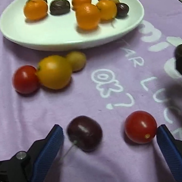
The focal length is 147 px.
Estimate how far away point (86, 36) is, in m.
0.202
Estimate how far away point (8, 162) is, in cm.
6.3
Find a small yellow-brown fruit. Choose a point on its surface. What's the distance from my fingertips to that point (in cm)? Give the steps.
Where the fingertips would meet: pixel (108, 125), depth ≈ 13.1 cm
Small yellow-brown fruit: pixel (76, 60), depth ≈ 15.8 cm
Ahead = object depth - fingertip depth = 15.8 - 13.1 = 2.7 cm
Right of the fingertips ≈ -3.6 cm
Down from the fingertips ≈ -6.4 cm
Total distance = √(ahead² + right² + down²) = √(2.7² + (-3.6)² + (-6.4)²) = 7.8 cm
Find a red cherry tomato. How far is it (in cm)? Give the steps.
Position in the image: (141, 127)
Edge pixels: (135, 143), (145, 111)
Apparent size = √((145 - 135)² + (143 - 111)²) = 34 px
Physical size ≈ 2.9 cm
Distance = focal length × physical size / apparent size = 147 × 2.9 / 34 = 12.5 cm
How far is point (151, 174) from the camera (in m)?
0.112
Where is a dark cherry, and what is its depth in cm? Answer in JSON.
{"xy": [85, 132], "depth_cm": 11.0}
